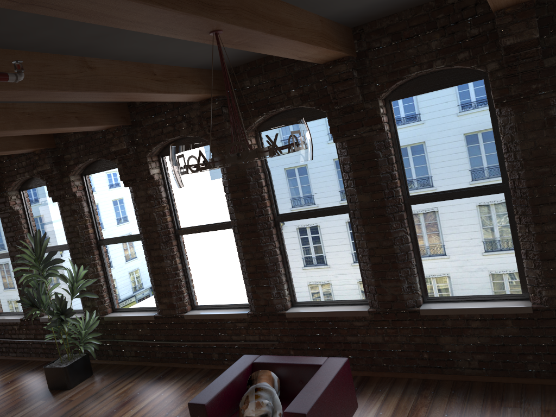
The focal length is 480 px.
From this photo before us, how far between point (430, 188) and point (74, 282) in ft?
15.2

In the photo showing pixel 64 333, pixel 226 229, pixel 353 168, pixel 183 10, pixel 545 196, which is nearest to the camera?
pixel 183 10

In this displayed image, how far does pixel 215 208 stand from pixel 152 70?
2.06 metres

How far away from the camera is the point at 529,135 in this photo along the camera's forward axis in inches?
154

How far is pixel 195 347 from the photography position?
6.00 meters

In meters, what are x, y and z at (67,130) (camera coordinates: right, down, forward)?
(-2.30, -0.61, 5.26)

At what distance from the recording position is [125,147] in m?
5.76

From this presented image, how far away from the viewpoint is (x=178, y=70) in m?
4.50

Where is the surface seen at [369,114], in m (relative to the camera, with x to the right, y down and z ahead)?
(0.85, -0.67, 4.46)

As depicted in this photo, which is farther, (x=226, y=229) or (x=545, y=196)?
(x=226, y=229)

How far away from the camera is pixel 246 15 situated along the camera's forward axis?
110 inches

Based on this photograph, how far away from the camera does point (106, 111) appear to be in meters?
5.57

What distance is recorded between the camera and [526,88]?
3828 millimetres

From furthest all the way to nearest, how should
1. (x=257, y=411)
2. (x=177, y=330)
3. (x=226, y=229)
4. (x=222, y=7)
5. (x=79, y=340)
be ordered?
(x=79, y=340) → (x=177, y=330) → (x=226, y=229) → (x=257, y=411) → (x=222, y=7)

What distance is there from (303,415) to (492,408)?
1713 mm

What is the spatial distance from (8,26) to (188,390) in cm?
424

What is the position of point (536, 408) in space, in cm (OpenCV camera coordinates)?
(205, 176, 382)

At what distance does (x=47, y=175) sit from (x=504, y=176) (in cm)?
570

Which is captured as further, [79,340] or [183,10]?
[79,340]

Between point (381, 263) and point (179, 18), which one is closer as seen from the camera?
point (179, 18)

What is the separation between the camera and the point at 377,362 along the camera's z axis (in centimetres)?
485

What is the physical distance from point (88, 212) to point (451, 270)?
15.9 feet

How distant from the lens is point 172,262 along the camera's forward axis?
19.8 ft
